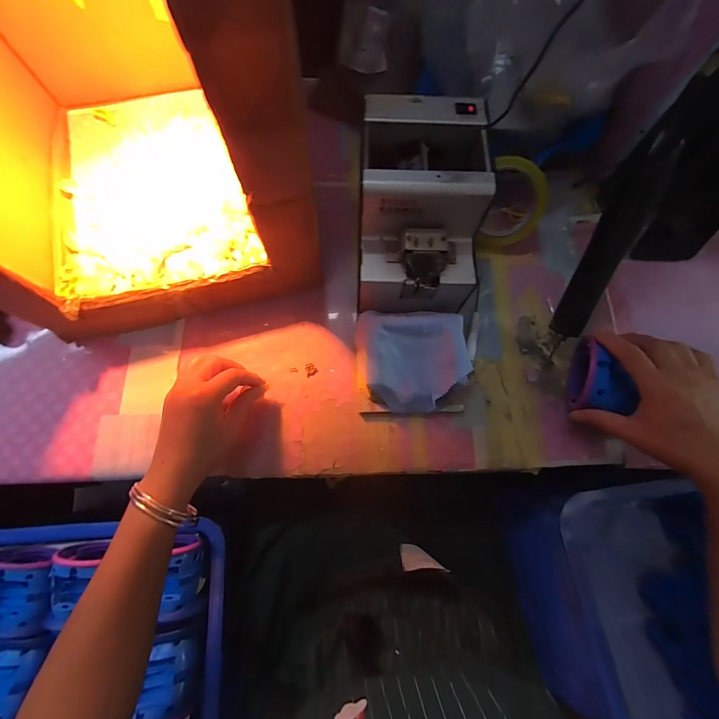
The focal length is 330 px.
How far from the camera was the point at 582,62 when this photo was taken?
0.352 metres

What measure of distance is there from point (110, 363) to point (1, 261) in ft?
0.463

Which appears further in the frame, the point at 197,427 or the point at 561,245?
the point at 561,245

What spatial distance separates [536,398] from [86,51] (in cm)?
75.1

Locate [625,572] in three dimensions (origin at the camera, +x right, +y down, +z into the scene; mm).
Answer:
(537, 429, 666)

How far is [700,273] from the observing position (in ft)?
1.411

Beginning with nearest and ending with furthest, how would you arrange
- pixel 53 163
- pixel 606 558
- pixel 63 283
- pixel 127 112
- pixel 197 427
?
pixel 197 427 → pixel 63 283 → pixel 53 163 → pixel 127 112 → pixel 606 558

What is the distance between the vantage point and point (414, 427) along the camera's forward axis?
0.381 m

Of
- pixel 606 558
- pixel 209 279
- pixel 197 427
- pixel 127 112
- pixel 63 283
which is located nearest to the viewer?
pixel 197 427

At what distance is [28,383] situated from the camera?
0.383m

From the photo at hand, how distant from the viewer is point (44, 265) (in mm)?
397

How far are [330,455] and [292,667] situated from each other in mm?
227

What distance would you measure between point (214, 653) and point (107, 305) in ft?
1.375

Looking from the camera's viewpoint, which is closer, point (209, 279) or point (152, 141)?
point (209, 279)

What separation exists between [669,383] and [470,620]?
323 millimetres

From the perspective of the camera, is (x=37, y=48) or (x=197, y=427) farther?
(x=37, y=48)

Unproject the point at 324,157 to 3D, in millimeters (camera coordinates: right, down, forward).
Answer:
(-49, -283, 461)

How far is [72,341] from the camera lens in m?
0.398

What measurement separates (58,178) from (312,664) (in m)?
0.676

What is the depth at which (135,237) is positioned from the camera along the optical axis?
19.15 inches

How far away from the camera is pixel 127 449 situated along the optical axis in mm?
367

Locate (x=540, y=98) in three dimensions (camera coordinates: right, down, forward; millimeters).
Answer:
(212, -306, 387)

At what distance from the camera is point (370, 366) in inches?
14.23
